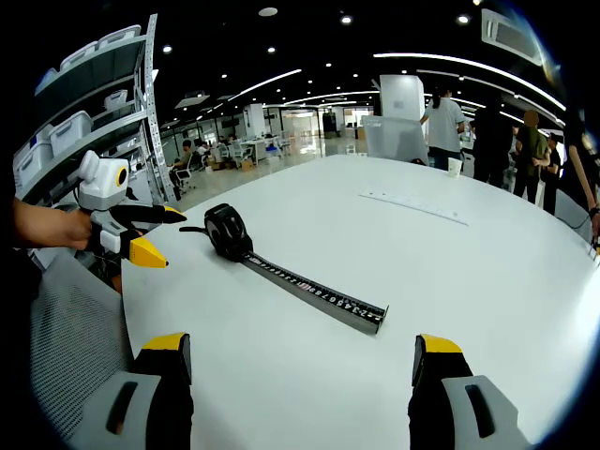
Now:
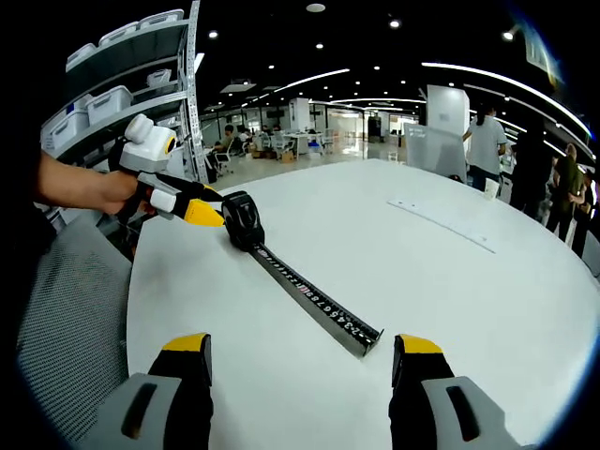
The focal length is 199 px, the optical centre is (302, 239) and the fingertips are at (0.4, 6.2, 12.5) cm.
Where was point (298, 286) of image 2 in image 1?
[299, 285]
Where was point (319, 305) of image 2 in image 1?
[324, 297]
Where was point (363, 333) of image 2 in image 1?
[371, 313]
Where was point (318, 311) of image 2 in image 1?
[325, 304]
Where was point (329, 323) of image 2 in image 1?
[338, 312]
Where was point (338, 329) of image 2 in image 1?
[347, 315]
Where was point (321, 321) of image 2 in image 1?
[329, 311]
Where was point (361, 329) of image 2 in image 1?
[368, 310]
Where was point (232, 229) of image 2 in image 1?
[219, 242]
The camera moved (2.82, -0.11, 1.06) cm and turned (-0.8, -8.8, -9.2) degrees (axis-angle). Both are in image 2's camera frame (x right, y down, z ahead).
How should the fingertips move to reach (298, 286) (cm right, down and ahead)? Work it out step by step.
In image 1: (299, 285)
Lens distortion: small
With the camera's turn undone = (299, 285) rotated by (0.8, 8.8, 9.2) degrees = (322, 284)
Parallax in x = 322 - 298 = 24 px
Pixels from centre = 322 - 302 = 20 px
Depth = (focal length · move right - pixels from centre · move ahead) / parallax = (199 · 2.82 - 20 · 1.06) / 24 = (561.18 - 21.2) / 24 = 539.98 / 24 = 22.5 cm
Right of the camera ≈ -0.5 cm
Down from the camera ≈ 5.5 cm
Offset = (right, down, depth) - fingertips = (-0.5, 5.5, 22.5) - (0.4, 6.2, 12.5) = (-0.9, -0.7, 10.0) cm
Would the fingertips close on that exact spot? no
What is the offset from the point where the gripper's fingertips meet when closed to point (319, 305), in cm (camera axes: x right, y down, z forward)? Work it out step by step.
In image 1: (324, 297)
Lens distortion: small
With the camera's turn undone = (324, 297) rotated by (0.8, 8.8, 9.2) degrees = (346, 301)
Parallax in x = 346 - 319 = 27 px
Pixels from centre = 346 - 302 = 44 px
Depth = (focal length · move right - pixels from centre · move ahead) / parallax = (199 · 2.82 - 44 · 1.06) / 27 = (561.18 - 46.64) / 27 = 514.54 / 27 = 19.1 cm
Right of the camera ≈ 1.6 cm
Down from the camera ≈ 6.6 cm
Offset = (right, down, depth) - fingertips = (1.6, 6.6, 19.1) - (0.4, 6.2, 12.5) = (1.2, 0.4, 6.6) cm
Would the fingertips close on that exact spot? no
